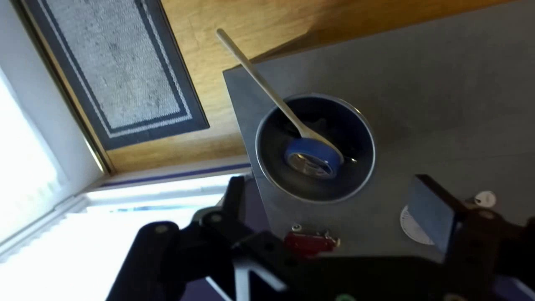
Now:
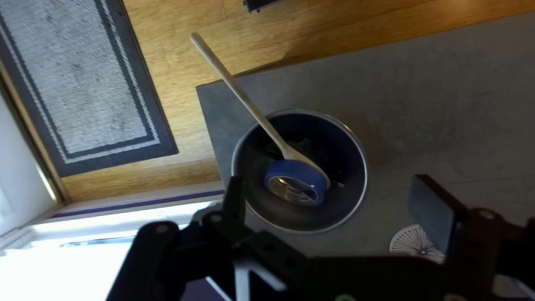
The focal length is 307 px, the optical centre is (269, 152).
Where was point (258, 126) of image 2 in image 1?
[277, 108]
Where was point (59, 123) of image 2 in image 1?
[101, 101]
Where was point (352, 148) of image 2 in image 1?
[362, 128]
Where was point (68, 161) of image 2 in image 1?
[111, 136]
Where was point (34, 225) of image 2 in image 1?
[87, 193]
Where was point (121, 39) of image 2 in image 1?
[152, 18]
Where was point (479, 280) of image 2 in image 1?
on the gripper
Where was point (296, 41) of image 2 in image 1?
[321, 14]
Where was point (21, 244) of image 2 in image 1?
[78, 209]
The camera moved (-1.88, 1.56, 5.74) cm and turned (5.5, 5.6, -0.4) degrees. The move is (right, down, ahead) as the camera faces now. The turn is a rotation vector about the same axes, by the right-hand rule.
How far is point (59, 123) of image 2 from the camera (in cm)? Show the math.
Match in image 1: (101, 101)
Lens distortion: small
Corrected for the turn = (101, 101) rotated by (-5.5, -5.6, 0.4) degrees = (62, 127)
Disparity in y = 127 − 123 = 4 px, too small to triangulate
Depth ≈ 160.9 cm
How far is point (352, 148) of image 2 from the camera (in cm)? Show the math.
Match in image 1: (362, 128)
Lens distortion: small
Corrected for the turn = (362, 128) rotated by (-5.5, -5.6, 0.4) degrees = (330, 158)
Disparity in x = 330 − 352 = -22 px
Pixels from centre = 330 − 269 = 61 px
Depth = (focal length × move right − pixels from centre × move ahead) / disparity = (307 × (-1.88) − 61 × 5.74) / (-22) = (-577.16 − 350.14) / (-22) = -927.3 / (-22) = 42.1 cm
